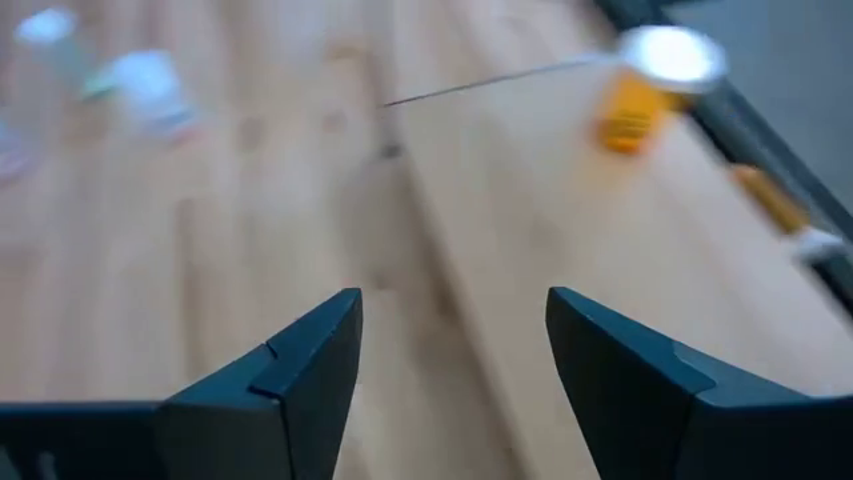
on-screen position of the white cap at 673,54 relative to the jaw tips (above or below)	Above
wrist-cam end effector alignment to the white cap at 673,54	Right: 13.3 cm, then up: 7.0 cm
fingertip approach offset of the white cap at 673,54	17.6 cm
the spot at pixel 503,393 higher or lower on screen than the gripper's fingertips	Lower
